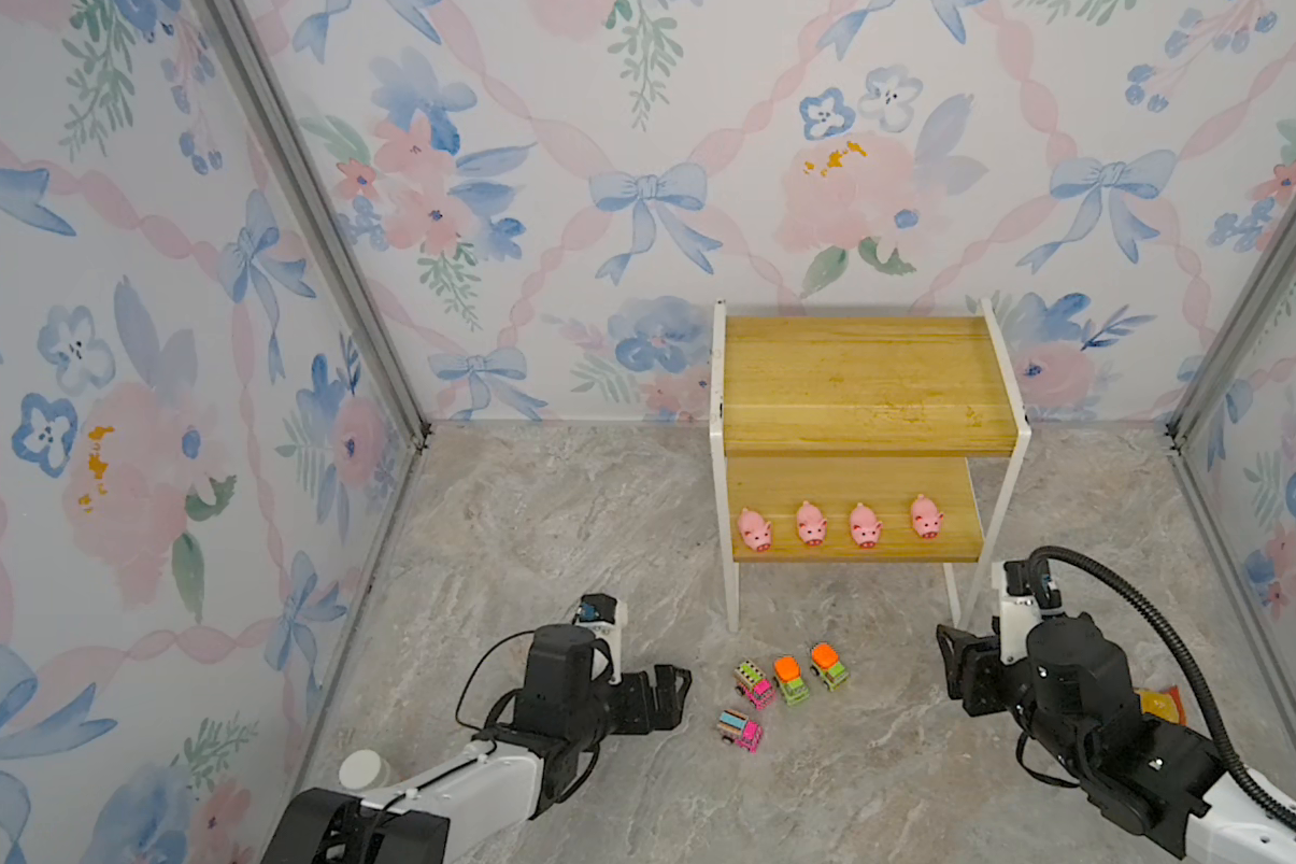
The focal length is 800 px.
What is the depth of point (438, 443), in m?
1.22
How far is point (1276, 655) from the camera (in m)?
1.04
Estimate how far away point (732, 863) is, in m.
0.84
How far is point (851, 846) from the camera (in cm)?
84.6
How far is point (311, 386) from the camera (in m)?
1.00
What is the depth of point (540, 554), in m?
1.08
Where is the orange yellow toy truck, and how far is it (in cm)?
(825, 665), 94.6 cm
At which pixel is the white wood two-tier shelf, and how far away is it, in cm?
(836, 438), 76.2 cm
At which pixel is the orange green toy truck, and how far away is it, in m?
(787, 675), 0.936 m
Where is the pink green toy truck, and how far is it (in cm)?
(752, 683), 93.0 cm
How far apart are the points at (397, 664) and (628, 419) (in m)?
0.49
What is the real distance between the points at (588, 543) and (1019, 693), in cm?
61.8
